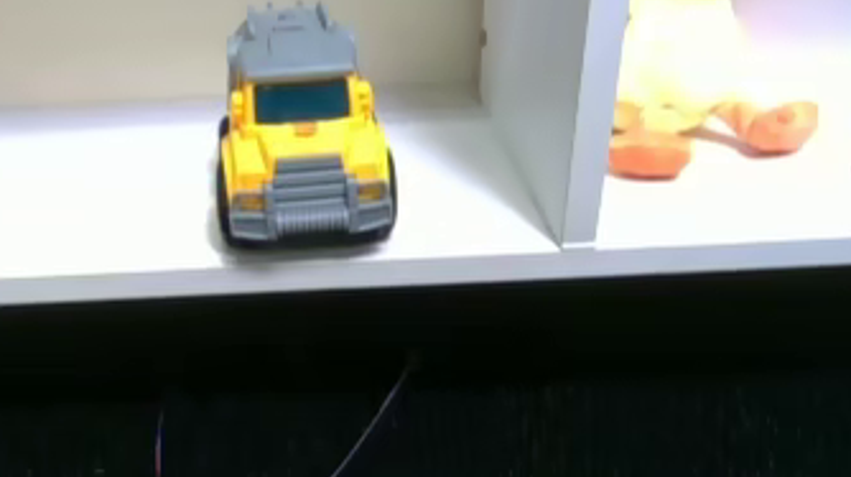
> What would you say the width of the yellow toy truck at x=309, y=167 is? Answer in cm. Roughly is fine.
5 cm
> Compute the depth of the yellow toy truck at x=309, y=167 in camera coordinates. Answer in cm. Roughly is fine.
27 cm
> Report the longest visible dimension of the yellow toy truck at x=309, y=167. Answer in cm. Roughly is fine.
8 cm
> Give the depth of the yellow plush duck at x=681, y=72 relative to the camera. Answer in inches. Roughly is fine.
13 in
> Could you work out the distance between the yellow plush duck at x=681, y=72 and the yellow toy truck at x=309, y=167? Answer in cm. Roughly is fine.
18 cm
